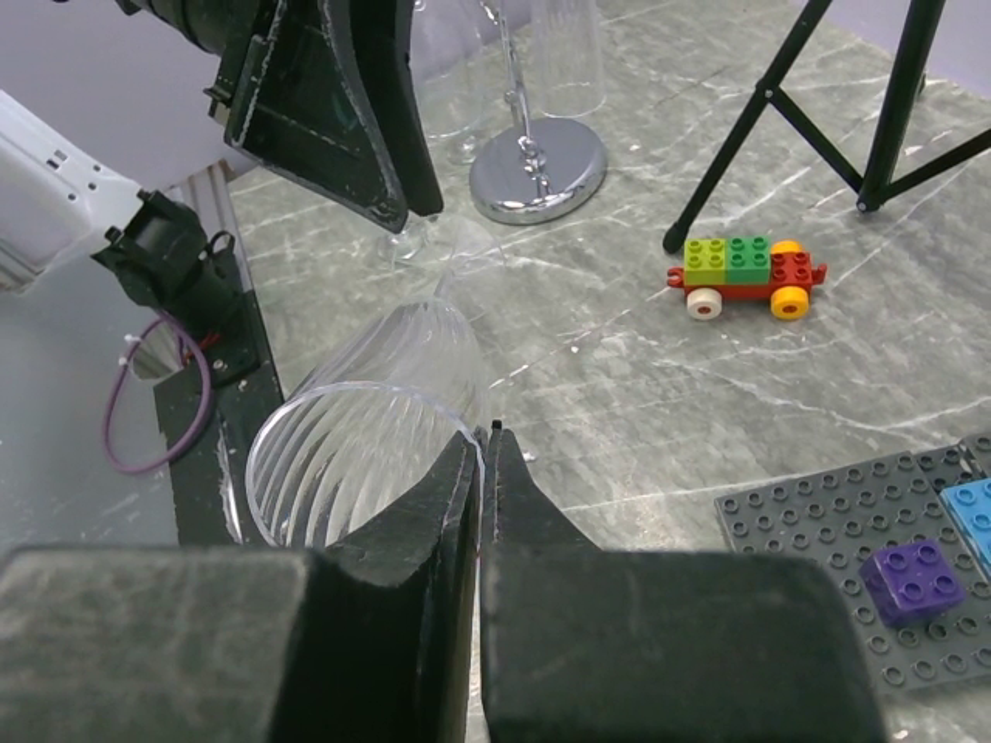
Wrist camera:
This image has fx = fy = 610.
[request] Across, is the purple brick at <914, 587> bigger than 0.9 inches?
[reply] Yes
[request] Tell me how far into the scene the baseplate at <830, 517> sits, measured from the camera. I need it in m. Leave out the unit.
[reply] 0.380
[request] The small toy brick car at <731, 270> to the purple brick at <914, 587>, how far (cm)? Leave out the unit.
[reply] 24.7
